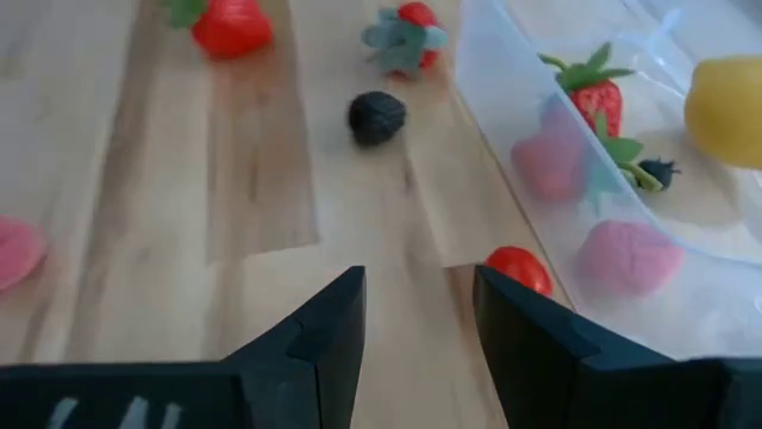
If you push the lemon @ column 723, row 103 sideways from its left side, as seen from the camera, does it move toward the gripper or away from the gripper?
away from the gripper
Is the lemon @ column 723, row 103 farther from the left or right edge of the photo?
left
